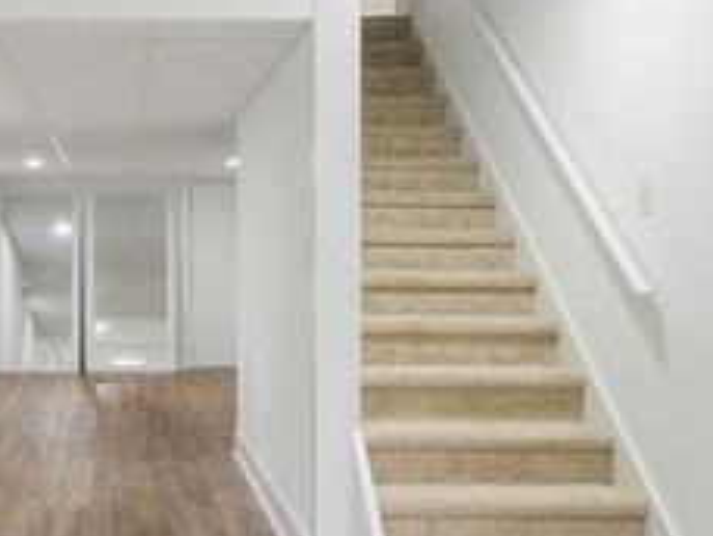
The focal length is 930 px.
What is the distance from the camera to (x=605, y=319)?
3835mm

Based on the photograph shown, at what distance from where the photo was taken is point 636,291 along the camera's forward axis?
11.3 ft

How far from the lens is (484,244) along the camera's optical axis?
4706 millimetres

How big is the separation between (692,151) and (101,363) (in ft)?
25.7

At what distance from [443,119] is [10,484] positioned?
10.6 ft

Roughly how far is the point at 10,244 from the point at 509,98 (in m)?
6.89

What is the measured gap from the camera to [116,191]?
9784 mm

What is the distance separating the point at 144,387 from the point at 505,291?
5004 mm

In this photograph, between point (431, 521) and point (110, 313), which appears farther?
point (110, 313)

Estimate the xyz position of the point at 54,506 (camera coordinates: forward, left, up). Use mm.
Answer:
(4405, 1505, -1198)

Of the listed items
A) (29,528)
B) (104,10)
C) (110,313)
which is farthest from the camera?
(110,313)

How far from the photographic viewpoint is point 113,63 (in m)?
4.05

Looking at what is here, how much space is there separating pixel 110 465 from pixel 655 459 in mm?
3103

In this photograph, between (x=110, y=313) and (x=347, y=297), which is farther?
(x=110, y=313)

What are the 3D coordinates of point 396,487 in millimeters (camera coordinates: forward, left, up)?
(3539, -118, -808)

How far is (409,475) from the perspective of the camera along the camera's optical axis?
11.8ft

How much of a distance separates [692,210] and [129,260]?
25.2ft

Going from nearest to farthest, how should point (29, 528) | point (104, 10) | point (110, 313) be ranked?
point (104, 10) → point (29, 528) → point (110, 313)

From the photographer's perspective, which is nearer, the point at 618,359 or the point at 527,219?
the point at 618,359

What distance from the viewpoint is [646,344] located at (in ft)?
11.6

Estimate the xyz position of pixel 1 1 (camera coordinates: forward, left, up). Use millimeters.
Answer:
(3101, 1255, 952)

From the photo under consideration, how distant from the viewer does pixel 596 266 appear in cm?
388

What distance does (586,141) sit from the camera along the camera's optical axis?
3958 millimetres
